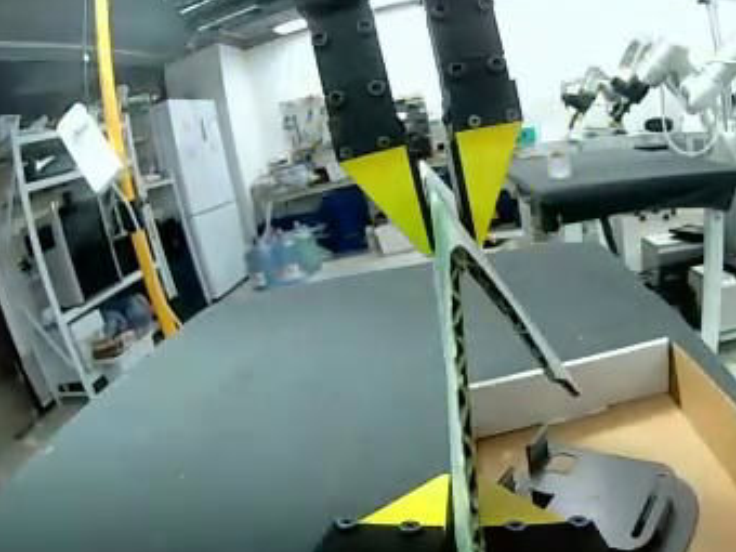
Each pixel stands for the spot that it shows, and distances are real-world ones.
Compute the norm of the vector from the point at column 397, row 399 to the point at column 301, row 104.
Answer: Close to 5104 mm.
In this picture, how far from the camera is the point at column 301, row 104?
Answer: Close to 4952 mm.
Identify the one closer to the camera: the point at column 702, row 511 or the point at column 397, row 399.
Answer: Closer: the point at column 702, row 511
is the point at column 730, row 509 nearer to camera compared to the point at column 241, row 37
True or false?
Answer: true
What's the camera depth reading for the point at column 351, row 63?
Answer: The camera is 136 mm from the point at column 351, row 63.
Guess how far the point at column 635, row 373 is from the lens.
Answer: 242 mm from the camera.
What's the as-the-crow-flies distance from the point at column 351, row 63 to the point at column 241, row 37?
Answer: Straight line: 5552 mm.
